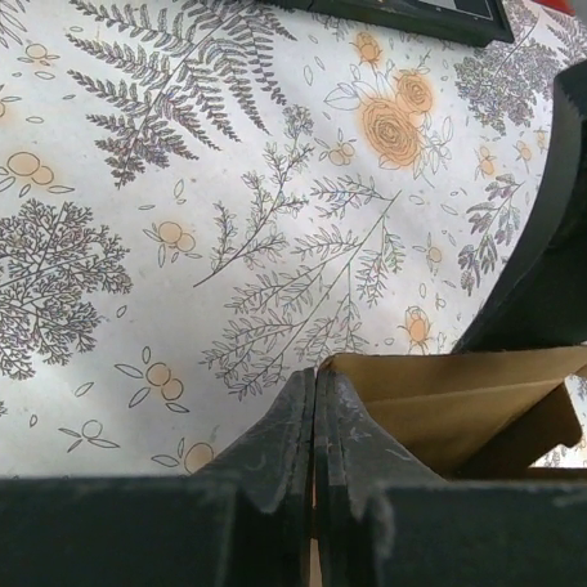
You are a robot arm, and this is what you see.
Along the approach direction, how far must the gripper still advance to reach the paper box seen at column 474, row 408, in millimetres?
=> around 24 mm
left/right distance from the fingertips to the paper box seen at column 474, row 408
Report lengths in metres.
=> right: 0.056 m
